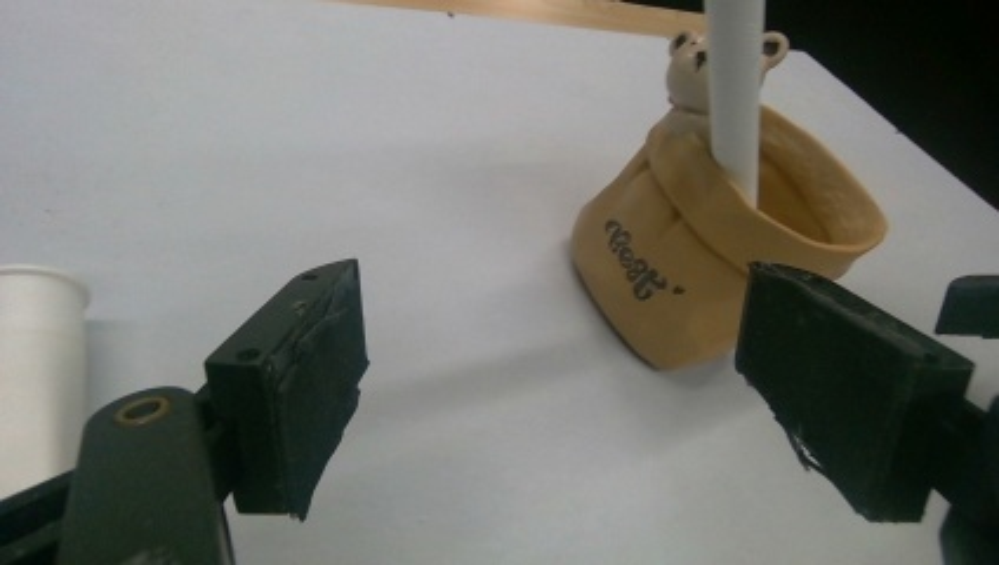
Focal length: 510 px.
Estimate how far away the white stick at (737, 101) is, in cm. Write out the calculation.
Actual size ~ 1.2 cm
Edges: (710, 101), (757, 101)
Size in the image = 757 - 710 = 47 px
Depth = focal length * actual size / size in the image = 510 * 1.2 / 47 = 13.0 cm
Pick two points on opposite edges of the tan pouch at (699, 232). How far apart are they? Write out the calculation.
Actual size ~ 9.9 cm
Edges: (597, 301), (826, 148)
Size in the image = sqrt((826 - 597)**2 + (301 - 148)**2) = 275 px
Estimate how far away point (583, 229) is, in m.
0.21
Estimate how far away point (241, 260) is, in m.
0.17
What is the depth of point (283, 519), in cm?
12.9
